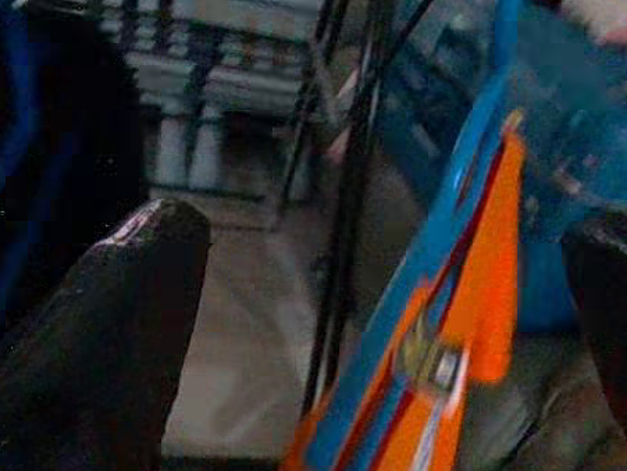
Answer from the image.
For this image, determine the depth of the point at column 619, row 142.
48.9 centimeters
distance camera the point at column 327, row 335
79.8 centimeters
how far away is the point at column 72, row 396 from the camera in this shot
6.3 centimeters
